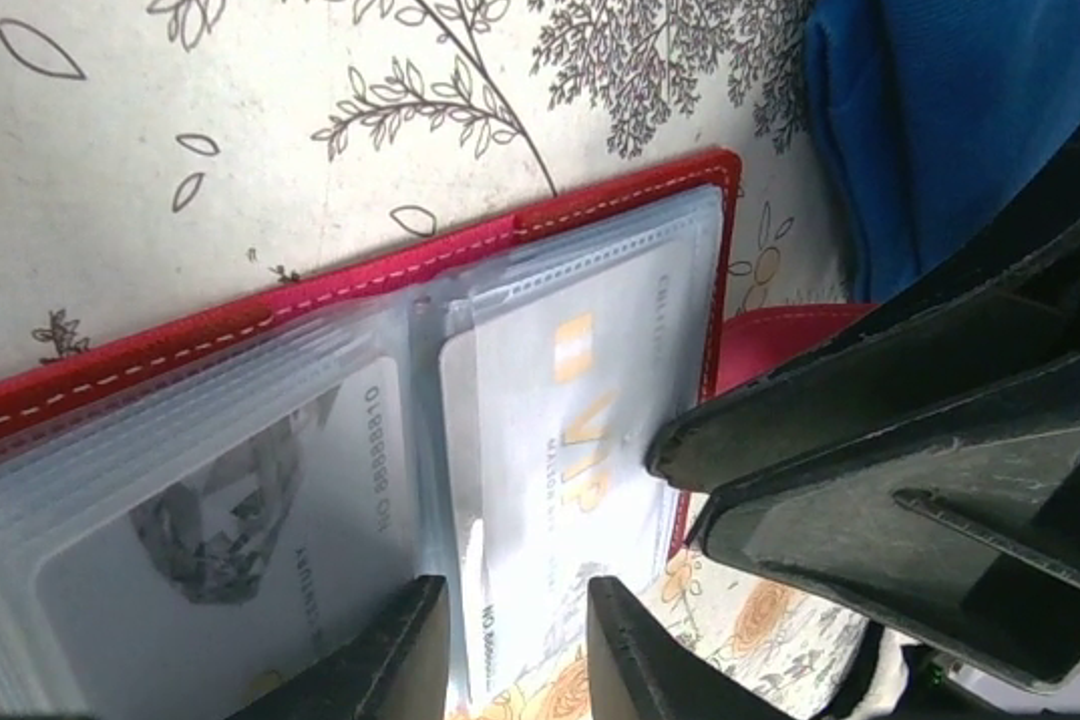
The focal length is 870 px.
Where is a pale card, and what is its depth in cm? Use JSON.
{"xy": [198, 600], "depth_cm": 10.8}
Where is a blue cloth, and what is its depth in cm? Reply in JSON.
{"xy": [962, 71], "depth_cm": 16.4}
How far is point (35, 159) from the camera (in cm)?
8.7
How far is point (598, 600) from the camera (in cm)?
13.1
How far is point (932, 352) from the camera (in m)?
0.17
